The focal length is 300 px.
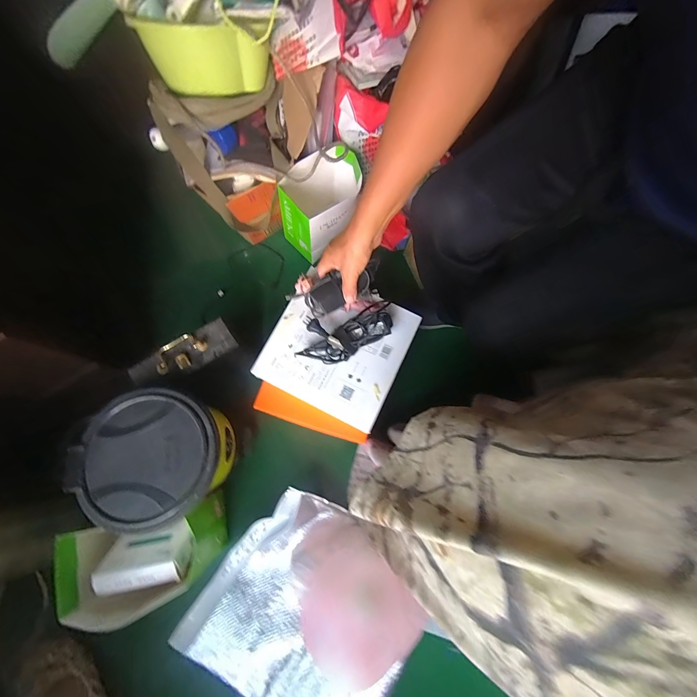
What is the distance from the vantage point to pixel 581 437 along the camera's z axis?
0.810 ft

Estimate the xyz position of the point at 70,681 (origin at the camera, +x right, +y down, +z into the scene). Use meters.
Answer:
(-0.519, 0.622, 0.557)

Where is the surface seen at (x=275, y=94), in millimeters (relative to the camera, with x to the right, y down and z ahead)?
(-163, -569, 669)

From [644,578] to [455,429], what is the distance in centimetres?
16.1

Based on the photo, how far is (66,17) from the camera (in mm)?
531

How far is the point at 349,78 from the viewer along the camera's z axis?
0.666 m

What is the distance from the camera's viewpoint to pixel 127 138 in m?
0.702

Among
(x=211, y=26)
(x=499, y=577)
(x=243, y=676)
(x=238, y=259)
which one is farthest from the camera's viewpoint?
(x=238, y=259)

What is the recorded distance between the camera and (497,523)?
0.792ft

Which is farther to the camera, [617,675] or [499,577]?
[499,577]

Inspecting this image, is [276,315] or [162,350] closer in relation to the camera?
[162,350]

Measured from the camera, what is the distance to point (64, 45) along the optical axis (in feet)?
1.868

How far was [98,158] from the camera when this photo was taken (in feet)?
2.256

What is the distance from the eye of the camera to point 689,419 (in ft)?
0.737

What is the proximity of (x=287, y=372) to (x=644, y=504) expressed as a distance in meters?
0.538

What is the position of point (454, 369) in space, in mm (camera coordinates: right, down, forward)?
(267, 54, 752)

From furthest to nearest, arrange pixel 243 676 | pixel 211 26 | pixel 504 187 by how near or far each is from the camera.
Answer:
pixel 243 676
pixel 211 26
pixel 504 187

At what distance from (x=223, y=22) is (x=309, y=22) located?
163 millimetres

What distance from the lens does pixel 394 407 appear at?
718mm

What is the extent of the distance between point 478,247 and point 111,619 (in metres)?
0.819

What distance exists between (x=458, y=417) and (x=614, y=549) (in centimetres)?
15.8

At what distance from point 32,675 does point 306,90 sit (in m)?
1.252

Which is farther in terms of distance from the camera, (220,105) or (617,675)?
(220,105)
